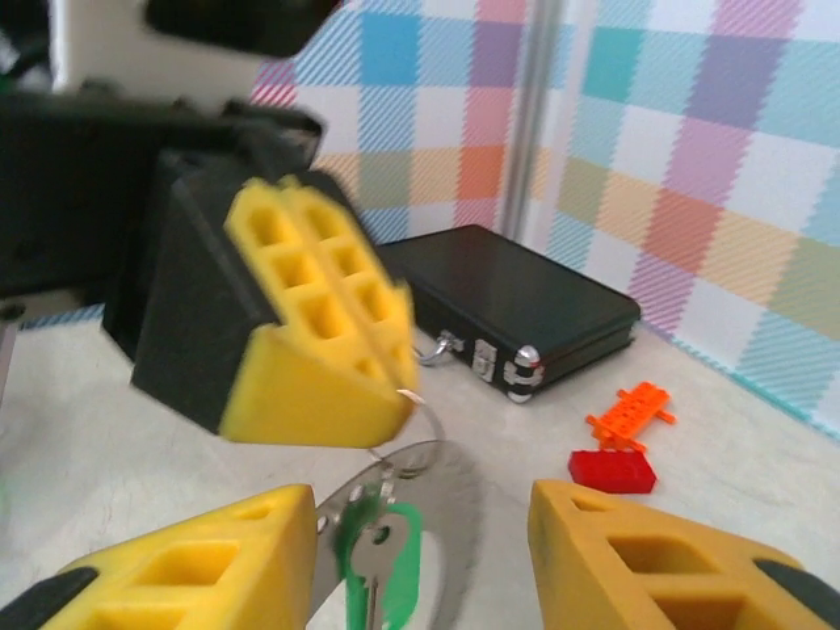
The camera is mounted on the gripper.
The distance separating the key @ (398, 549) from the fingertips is 3.5 centimeters.
